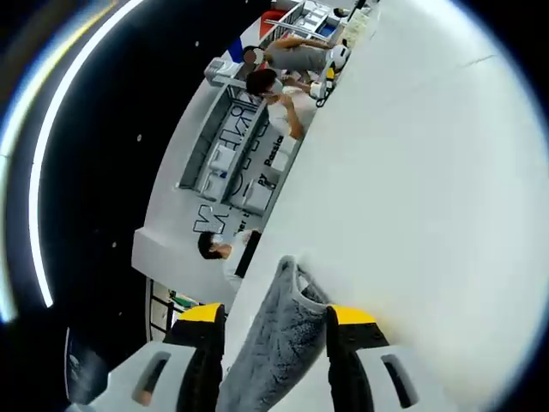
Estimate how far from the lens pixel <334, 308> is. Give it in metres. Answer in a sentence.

The distance between the lens and pixel <334, 308> is 0.095 m.

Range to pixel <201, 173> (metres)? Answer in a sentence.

The z-distance from the camera to pixel <201, 173> is 2.366 m.

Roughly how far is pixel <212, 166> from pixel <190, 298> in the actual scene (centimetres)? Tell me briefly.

Straight-line distance, pixel <212, 166> to pixel <190, 298>: 207.5 cm.

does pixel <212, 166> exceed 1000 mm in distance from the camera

Yes

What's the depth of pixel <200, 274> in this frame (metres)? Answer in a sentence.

Along the camera's viewing axis, pixel <200, 274> is 2.483 m out.

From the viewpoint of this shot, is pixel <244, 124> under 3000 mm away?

Yes

